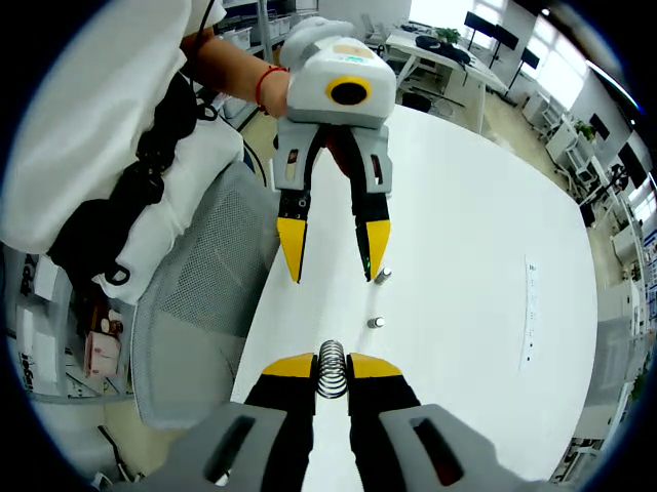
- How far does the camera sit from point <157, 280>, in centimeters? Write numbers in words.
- twenty-three centimetres
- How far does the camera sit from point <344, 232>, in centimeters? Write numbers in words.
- forty-one centimetres
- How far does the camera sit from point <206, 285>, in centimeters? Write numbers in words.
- thirty-one centimetres
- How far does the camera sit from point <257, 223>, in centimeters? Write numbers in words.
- thirty-eight centimetres
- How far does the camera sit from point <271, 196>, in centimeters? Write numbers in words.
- thirty-eight centimetres
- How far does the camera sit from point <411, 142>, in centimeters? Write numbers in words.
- fifty-one centimetres
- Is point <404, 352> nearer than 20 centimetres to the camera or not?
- no
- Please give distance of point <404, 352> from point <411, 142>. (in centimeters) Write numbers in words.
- fifty-two centimetres
